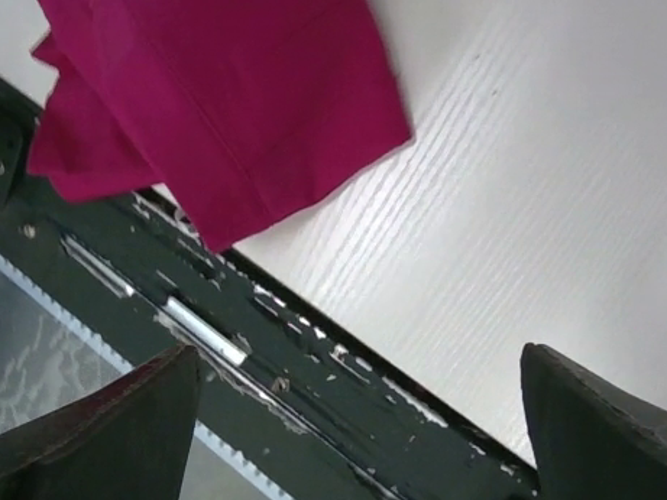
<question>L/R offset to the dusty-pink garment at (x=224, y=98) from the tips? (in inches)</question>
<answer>2.7 inches to the left</answer>
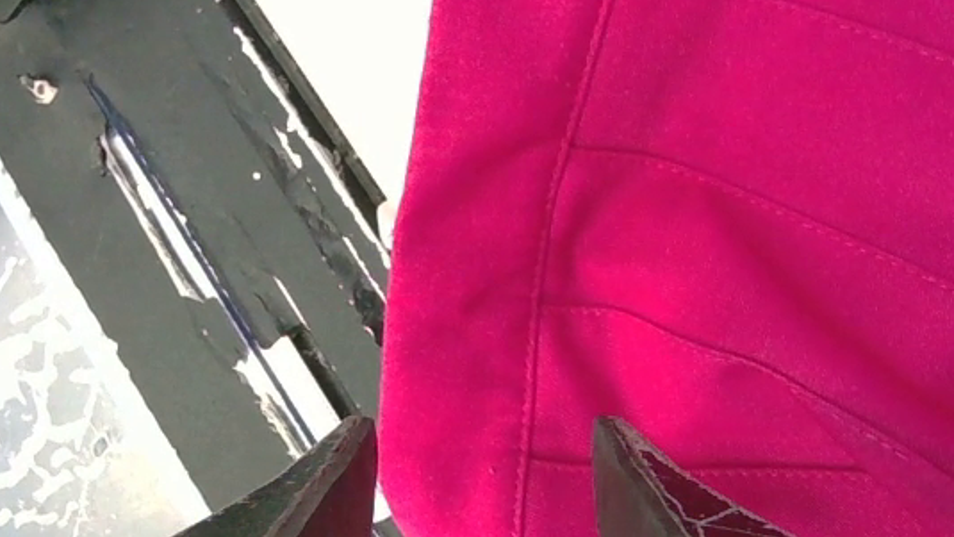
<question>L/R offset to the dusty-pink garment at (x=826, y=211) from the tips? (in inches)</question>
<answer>3.0 inches to the right</answer>
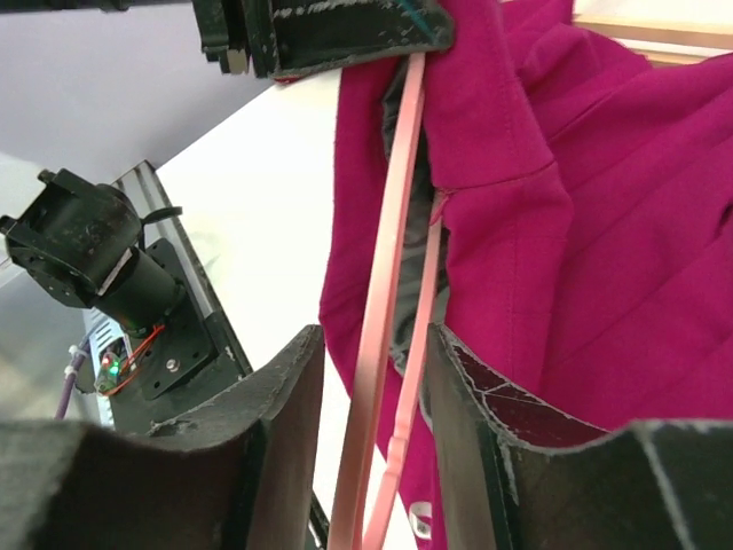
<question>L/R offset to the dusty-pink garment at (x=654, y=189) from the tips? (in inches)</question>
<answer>6.9 inches to the right</answer>
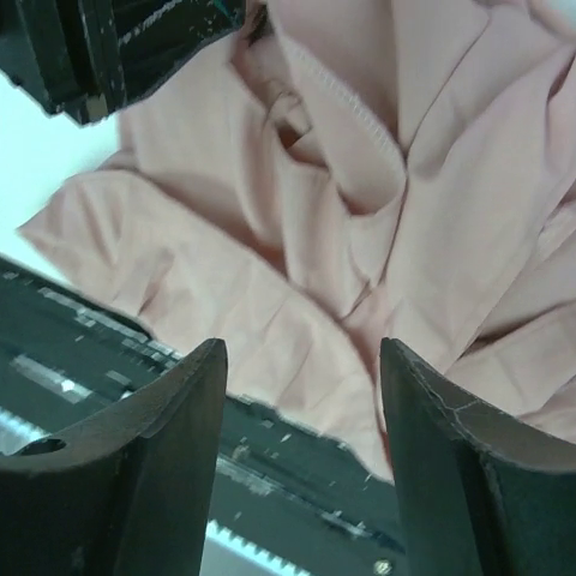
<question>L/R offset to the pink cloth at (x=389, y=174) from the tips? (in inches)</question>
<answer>1.5 inches to the right</answer>
